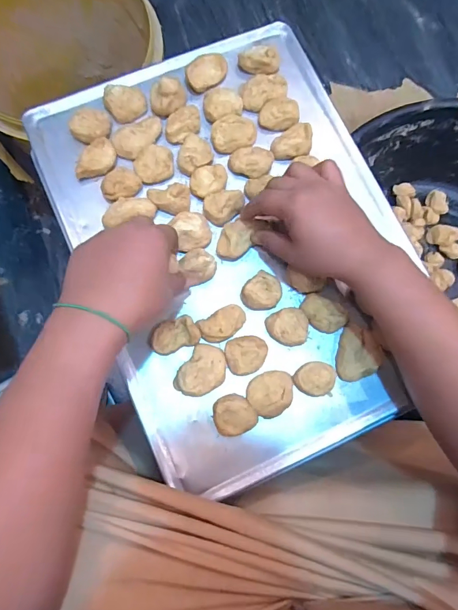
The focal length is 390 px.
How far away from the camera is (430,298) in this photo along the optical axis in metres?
0.321

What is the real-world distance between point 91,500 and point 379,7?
1098 mm

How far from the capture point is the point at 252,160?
41.7cm

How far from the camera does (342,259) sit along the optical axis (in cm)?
32.8

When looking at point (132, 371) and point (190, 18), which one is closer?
point (132, 371)

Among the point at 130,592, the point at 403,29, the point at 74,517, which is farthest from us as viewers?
the point at 403,29

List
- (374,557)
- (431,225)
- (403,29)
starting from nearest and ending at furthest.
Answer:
(374,557) < (431,225) < (403,29)

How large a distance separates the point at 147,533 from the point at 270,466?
121 millimetres

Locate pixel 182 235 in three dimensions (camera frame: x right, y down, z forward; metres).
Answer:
(-0.047, -0.070, 0.392)

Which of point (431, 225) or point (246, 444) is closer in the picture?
point (246, 444)

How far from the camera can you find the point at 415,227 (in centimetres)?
78.7

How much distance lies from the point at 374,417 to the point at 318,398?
56 mm

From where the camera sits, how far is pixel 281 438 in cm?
37.3

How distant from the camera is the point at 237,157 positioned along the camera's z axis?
1.380ft

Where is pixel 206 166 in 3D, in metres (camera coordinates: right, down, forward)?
(-0.024, -0.148, 0.415)

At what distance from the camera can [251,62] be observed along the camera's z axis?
0.437 metres

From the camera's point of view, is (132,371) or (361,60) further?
(361,60)

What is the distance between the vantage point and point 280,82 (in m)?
0.436

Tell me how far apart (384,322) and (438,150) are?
1.952 feet

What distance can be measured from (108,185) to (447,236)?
0.681m

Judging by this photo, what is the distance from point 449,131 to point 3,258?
2.969ft

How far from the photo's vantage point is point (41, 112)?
0.422 m

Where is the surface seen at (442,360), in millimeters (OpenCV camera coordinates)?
(170, 44, 311)
